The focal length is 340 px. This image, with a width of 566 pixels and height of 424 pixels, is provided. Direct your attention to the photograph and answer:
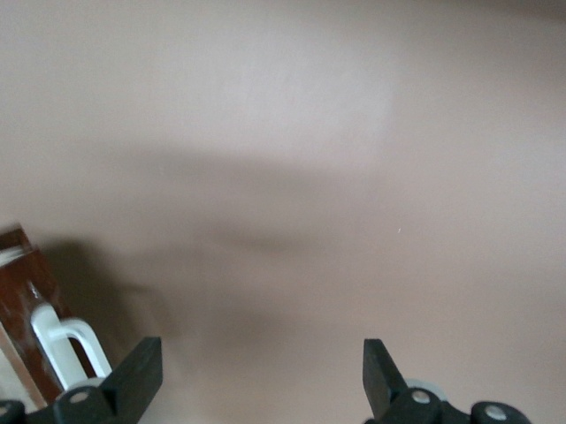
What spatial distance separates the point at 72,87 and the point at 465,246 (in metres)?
0.570

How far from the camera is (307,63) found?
42.0 centimetres

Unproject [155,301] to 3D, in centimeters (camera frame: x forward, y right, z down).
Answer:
(50.3, -19.2, 12.5)

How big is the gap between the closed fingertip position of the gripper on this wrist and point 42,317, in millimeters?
280

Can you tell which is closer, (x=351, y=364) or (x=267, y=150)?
(x=267, y=150)

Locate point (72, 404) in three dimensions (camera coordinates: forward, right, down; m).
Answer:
(0.098, -0.061, 0.054)

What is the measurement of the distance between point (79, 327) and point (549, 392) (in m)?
0.744

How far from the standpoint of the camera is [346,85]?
16.95 inches

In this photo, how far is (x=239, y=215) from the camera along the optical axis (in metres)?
0.472

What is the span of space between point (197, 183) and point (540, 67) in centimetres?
46.8

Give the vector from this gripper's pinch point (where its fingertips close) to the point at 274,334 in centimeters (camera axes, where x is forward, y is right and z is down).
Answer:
(36.8, -0.5, 13.0)

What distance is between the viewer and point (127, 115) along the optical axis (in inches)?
16.73

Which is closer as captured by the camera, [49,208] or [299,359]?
[49,208]

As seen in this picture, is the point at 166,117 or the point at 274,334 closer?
the point at 166,117

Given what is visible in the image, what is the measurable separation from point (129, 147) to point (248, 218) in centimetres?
17.8

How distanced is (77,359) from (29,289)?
3.38 inches

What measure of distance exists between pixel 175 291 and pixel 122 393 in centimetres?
40.6

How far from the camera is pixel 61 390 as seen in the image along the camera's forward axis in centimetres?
32.9

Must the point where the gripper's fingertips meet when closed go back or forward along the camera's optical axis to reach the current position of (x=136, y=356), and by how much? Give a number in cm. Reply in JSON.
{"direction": "back", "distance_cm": 3.7}

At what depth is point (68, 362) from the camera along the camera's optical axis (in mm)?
337

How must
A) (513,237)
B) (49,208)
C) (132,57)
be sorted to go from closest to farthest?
(132,57)
(49,208)
(513,237)

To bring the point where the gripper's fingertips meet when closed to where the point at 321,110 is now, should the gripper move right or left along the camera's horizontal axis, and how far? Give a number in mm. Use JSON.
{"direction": "right", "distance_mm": 58}

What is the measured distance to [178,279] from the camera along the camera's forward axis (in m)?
0.494

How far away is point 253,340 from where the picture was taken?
532 millimetres

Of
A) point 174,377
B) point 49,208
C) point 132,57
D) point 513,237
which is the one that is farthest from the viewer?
point 174,377

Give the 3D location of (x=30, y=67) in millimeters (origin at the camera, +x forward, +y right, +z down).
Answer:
(403, -301, -176)

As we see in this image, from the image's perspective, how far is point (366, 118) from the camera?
0.444 metres
